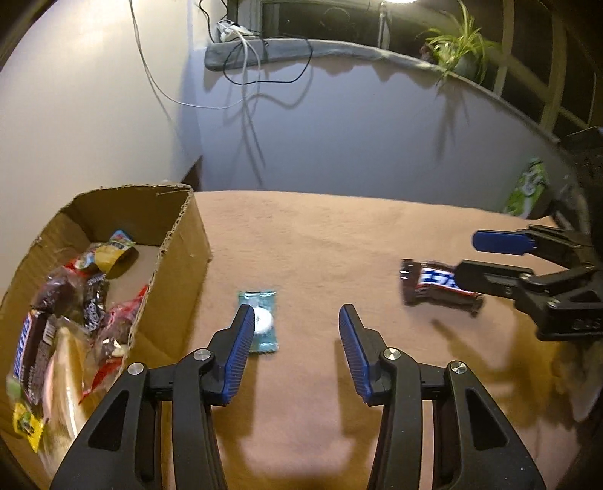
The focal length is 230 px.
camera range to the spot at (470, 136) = 50.8 cm.
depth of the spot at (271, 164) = 63.7 cm.
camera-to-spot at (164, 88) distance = 33.5 cm.
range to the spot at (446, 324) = 14.7 cm.
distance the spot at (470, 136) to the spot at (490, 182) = 23.2 cm.
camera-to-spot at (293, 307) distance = 15.6 cm.
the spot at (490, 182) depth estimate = 61.2 cm.
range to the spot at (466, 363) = 12.4 cm.
